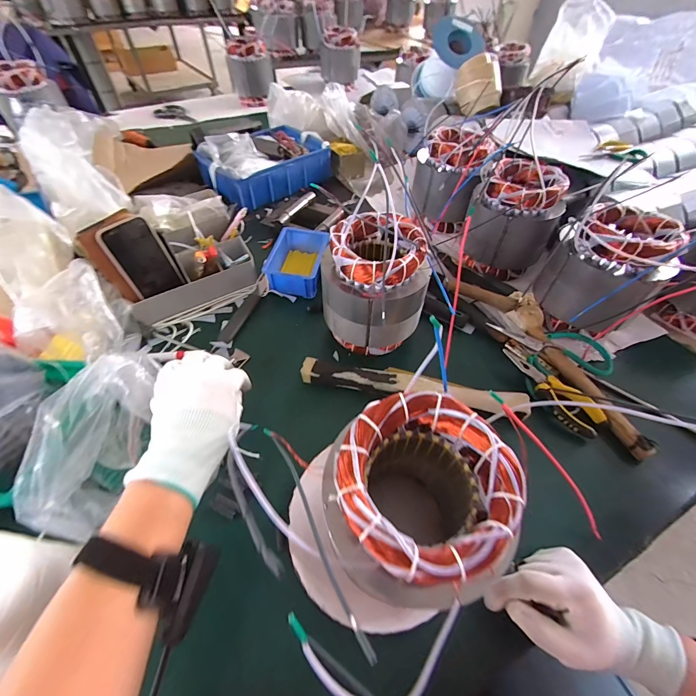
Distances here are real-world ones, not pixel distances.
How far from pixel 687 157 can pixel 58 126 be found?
147.3 cm

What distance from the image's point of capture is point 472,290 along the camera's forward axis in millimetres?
617

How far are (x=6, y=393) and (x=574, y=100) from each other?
5.138ft

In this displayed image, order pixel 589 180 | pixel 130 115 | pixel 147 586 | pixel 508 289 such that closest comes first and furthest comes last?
pixel 147 586
pixel 508 289
pixel 589 180
pixel 130 115

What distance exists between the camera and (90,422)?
0.385 meters

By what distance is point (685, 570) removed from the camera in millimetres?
977

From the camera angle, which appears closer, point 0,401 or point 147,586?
point 147,586

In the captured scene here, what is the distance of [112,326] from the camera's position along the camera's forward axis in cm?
47.4

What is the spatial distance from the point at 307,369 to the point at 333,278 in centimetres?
14.0

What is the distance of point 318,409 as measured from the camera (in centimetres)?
49.3

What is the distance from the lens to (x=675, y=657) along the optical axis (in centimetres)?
28.8

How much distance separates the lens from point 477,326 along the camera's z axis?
0.591 metres

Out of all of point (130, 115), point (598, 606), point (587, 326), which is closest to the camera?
point (598, 606)

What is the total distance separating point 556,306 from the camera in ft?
1.812

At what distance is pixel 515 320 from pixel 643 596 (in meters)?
0.994

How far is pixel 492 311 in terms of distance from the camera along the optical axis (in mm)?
592

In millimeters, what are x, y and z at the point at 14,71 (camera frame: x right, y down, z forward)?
(-872, -724, 871)

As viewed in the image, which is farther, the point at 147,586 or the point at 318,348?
the point at 318,348

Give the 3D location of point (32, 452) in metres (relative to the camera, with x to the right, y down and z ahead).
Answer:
(-0.330, 0.109, 0.349)

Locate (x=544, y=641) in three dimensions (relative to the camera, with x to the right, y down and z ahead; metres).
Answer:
(0.168, 0.252, 0.286)

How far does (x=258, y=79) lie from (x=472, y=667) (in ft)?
5.755

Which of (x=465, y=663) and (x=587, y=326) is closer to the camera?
(x=465, y=663)

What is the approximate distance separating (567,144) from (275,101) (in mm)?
818
